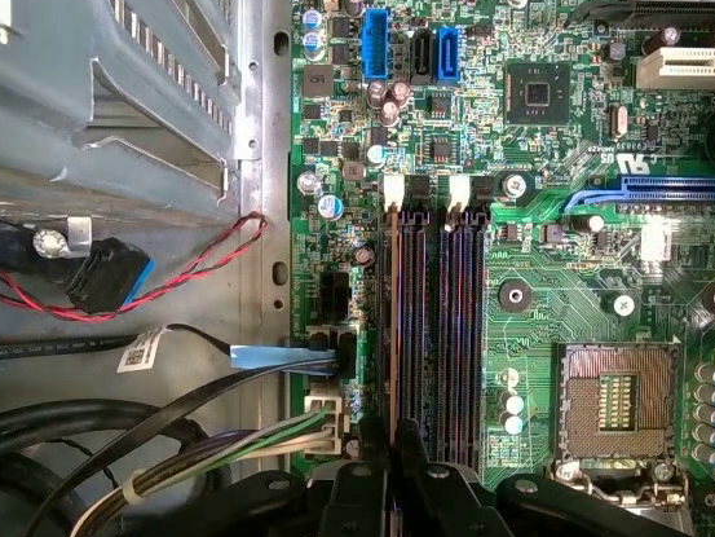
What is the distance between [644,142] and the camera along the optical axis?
181 mm

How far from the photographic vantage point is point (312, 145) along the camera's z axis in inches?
6.97

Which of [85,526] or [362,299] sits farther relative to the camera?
[362,299]

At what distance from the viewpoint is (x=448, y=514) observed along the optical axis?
0.310ft

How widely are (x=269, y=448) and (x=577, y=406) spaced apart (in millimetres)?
111

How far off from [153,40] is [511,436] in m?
0.165

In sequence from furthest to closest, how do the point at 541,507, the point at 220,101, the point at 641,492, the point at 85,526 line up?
the point at 641,492 → the point at 220,101 → the point at 85,526 → the point at 541,507

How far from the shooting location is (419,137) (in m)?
0.179

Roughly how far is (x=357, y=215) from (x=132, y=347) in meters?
0.091

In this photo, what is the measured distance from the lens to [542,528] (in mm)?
98

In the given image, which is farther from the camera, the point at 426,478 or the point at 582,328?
the point at 582,328

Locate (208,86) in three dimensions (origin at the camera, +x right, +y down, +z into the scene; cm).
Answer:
(-4.2, -5.2, 14.5)

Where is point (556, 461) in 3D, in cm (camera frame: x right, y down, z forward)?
(7.2, 7.0, 18.3)

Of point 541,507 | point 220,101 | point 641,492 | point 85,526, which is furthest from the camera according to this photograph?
point 641,492

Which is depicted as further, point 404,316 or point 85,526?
point 404,316

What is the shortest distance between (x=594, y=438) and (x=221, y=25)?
187mm

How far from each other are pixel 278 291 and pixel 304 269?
0.017 metres

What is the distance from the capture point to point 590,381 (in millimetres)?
181

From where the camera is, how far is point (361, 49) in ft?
0.580

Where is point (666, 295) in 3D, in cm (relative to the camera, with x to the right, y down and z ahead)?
(11.1, 1.0, 18.4)

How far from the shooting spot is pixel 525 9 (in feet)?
0.585

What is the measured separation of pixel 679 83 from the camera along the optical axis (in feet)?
0.566

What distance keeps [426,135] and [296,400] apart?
10.5 centimetres
